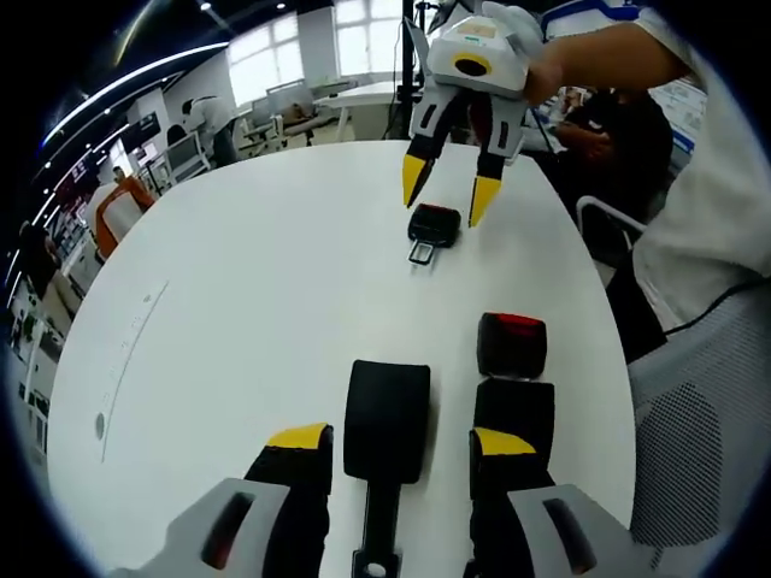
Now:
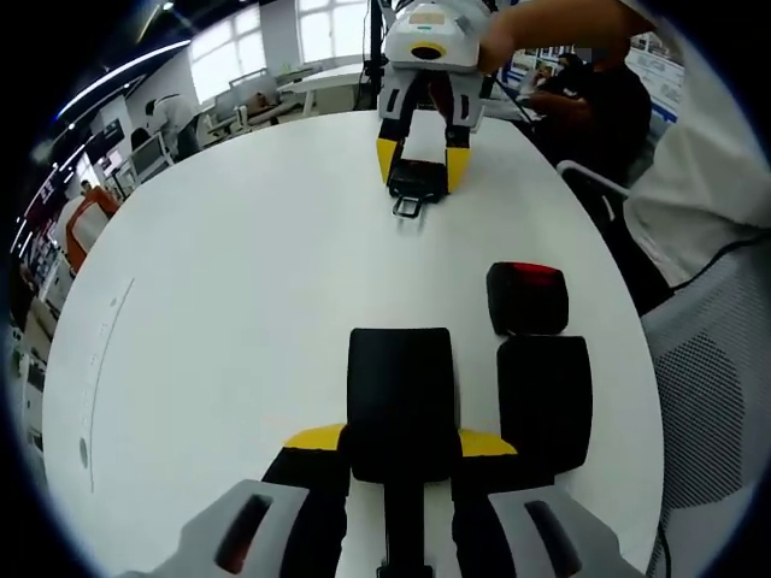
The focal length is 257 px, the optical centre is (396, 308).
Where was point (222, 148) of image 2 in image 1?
[256, 162]
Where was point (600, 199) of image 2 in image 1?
[619, 233]
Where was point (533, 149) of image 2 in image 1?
[551, 193]
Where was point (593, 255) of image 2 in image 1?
[589, 304]
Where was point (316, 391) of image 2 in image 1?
[324, 403]
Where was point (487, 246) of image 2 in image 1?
[487, 292]
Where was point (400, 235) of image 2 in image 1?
[411, 276]
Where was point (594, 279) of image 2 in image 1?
[586, 328]
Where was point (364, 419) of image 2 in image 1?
[358, 429]
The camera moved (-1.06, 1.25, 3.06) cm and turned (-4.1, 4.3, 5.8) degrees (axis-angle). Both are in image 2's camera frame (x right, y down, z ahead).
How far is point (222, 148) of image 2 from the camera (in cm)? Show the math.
In image 1: (256, 162)
Lens distortion: too large to triangulate
Depth ≈ 40.4 cm
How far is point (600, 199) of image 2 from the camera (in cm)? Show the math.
In image 1: (619, 233)
Lens distortion: too large to triangulate
Depth ≈ 56.2 cm
